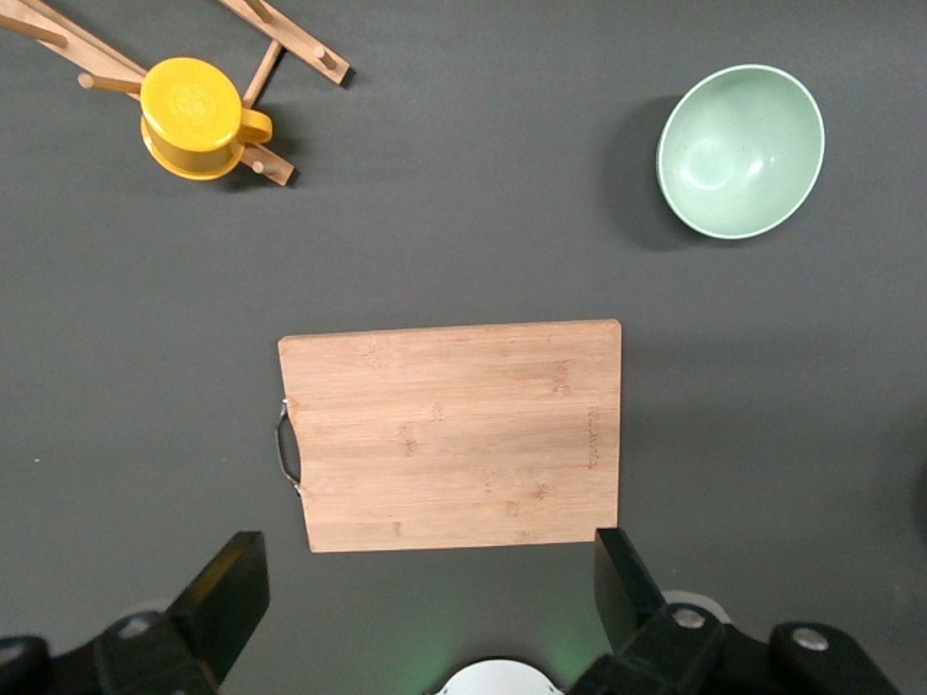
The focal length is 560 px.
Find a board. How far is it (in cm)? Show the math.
Position in the image: (471, 435)
Edge pixels: (299, 445), (617, 429)
Size in the image = √((617 − 299)² + (445 − 429)²) = 318 px
Real size ≈ 32.0 cm
Distance = focal length × real size / size in the image = 560 × 32.0 / 318 = 56.4 cm
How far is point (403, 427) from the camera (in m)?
0.561
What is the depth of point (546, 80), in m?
0.488
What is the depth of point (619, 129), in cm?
49.8
